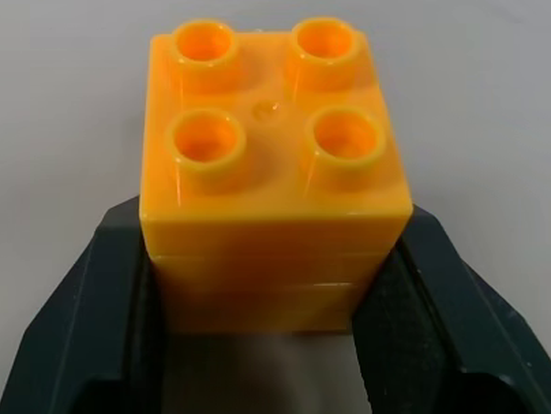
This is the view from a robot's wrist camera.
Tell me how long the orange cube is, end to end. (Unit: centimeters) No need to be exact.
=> 5 cm
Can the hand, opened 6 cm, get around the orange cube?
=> Yes
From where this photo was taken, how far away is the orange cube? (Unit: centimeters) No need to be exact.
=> 7 cm
